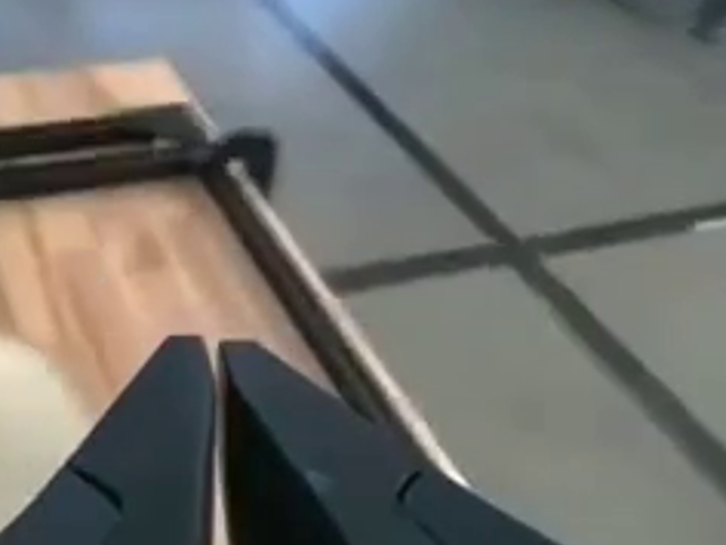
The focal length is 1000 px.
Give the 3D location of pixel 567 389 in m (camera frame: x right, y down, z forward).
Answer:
(0.384, 0.225, 2.108)

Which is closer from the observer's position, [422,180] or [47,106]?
[47,106]

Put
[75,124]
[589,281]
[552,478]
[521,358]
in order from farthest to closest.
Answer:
[589,281]
[521,358]
[552,478]
[75,124]

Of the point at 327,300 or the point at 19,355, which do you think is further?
the point at 327,300

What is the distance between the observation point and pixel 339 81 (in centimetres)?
291.0

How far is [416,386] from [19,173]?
1.344 meters

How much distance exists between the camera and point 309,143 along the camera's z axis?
8.624 feet

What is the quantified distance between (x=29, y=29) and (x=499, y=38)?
1487mm

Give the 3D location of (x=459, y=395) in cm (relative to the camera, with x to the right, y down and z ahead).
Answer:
(17.3, 23.4, 202.9)

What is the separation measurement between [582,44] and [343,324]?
286.4 cm

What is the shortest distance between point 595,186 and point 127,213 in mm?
2115

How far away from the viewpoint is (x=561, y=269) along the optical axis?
7.929 ft

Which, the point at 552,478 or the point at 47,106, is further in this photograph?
the point at 552,478

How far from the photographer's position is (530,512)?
1.846 metres

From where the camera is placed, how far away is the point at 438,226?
244.7 cm

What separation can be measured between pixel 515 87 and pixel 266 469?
306.4 cm

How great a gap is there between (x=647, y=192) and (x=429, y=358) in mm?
966

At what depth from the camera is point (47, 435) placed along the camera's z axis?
0.867ft

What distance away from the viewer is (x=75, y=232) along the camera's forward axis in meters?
0.739

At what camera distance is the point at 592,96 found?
3122mm

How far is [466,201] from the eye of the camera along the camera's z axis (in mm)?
2550

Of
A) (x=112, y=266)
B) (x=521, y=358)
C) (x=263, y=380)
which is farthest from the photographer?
(x=521, y=358)

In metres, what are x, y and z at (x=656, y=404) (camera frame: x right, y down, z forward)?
(0.553, 0.253, 2.136)
